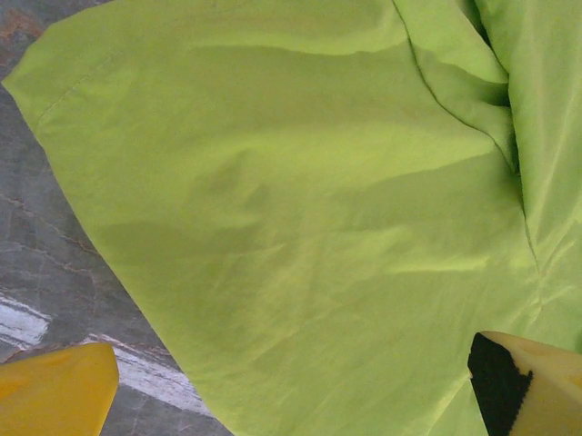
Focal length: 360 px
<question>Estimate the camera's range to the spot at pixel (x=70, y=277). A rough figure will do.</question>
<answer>6in</answer>
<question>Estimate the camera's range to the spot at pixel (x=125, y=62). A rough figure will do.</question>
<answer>6in</answer>
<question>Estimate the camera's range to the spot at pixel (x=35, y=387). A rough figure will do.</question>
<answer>3in</answer>
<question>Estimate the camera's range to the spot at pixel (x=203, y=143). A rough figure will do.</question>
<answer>7in</answer>
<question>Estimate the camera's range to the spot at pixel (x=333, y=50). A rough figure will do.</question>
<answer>7in</answer>
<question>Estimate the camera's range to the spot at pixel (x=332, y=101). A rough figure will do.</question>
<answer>7in</answer>
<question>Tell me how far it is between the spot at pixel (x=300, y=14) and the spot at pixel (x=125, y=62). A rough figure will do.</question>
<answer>3in</answer>
